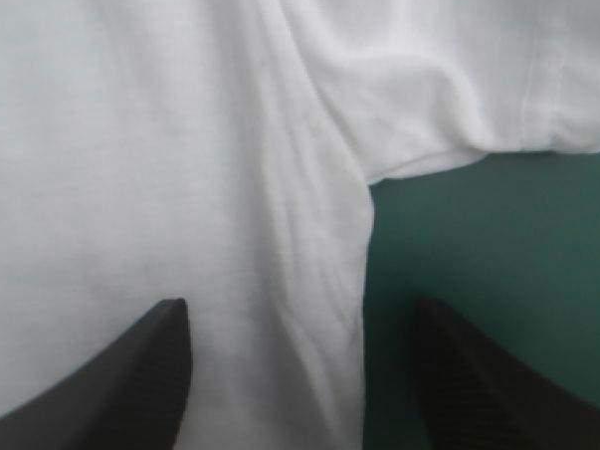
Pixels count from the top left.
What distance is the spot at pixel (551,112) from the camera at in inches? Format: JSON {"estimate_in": 4.8}
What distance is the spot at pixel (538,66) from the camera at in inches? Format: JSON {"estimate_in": 4.7}
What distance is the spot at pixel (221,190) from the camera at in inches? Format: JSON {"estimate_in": 4.9}
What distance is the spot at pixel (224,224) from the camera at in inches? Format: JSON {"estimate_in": 4.9}
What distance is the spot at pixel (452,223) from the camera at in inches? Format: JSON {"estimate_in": 4.9}
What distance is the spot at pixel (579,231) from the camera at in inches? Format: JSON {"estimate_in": 4.9}
